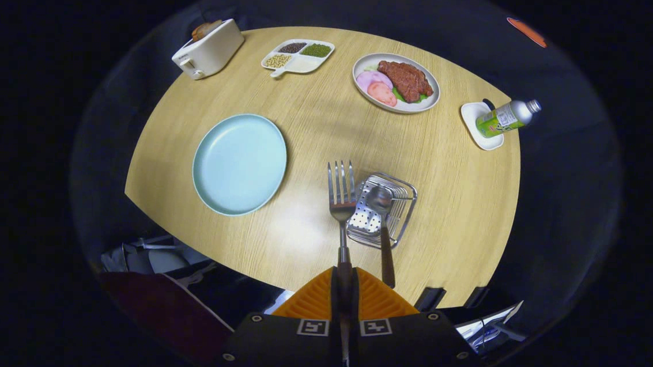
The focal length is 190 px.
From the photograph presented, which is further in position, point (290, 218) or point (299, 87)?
point (299, 87)

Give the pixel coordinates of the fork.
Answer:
[341, 208]

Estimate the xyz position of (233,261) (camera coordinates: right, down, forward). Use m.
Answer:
(-0.187, 0.170, 0.309)

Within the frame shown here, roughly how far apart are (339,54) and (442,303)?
0.728m

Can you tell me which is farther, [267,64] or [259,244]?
[267,64]

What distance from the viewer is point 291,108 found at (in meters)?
0.343

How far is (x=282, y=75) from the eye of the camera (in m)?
0.356

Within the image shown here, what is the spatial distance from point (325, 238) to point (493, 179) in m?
0.400

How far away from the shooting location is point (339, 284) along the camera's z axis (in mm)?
108

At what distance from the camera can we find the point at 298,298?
0.293 feet

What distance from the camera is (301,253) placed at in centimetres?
30.8

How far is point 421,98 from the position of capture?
321 millimetres

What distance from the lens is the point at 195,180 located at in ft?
1.002

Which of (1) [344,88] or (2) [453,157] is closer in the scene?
(2) [453,157]

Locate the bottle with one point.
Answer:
(505, 117)

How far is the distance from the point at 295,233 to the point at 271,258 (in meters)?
0.073

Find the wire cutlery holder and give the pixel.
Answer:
[395,222]

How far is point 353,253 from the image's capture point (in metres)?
0.307

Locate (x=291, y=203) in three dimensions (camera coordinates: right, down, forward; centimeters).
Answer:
(-6.1, 3.8, 31.9)

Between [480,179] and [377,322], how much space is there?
1.344ft
